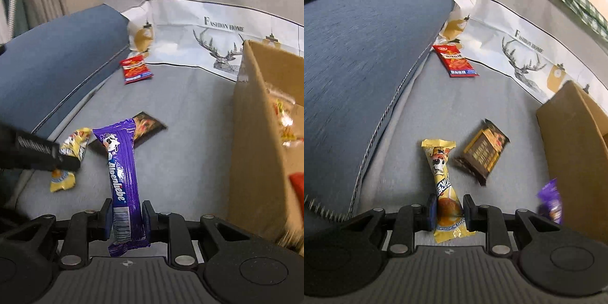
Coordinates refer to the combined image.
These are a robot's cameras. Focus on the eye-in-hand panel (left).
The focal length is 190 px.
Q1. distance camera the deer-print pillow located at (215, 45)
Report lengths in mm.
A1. 500 millimetres

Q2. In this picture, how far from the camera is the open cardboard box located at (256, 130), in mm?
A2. 162 millimetres

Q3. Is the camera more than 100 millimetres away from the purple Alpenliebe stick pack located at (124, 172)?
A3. Yes

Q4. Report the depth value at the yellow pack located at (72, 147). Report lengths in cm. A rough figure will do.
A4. 22 centimetres

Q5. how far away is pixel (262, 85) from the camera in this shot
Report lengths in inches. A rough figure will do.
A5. 6 inches

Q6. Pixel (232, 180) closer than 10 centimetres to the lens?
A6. No

